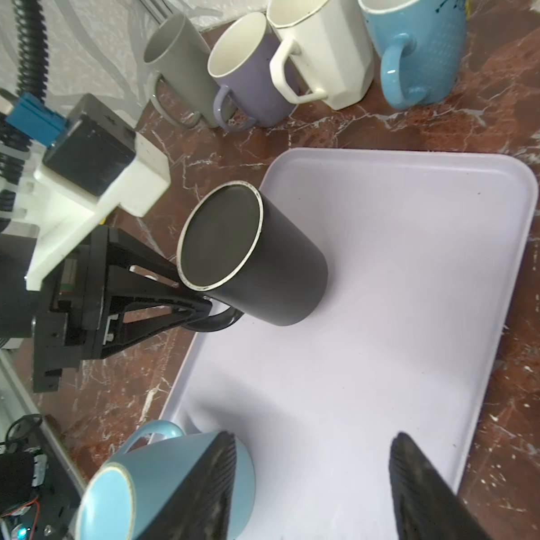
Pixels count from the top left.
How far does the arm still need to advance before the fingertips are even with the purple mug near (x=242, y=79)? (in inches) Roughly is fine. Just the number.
14

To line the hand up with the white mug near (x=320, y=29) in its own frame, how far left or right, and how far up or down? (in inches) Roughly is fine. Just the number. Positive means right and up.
(1, 6)

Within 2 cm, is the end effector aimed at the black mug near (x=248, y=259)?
no

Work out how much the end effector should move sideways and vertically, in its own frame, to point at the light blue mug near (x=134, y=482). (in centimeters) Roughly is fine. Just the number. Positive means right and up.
(-11, -11)

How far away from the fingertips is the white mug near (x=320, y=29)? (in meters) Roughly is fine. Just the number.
0.30

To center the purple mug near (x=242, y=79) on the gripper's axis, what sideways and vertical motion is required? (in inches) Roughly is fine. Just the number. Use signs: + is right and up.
(-3, 5)

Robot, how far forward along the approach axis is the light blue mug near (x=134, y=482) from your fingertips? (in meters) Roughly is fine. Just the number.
0.06

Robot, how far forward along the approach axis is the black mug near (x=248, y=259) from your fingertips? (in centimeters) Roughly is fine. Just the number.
12

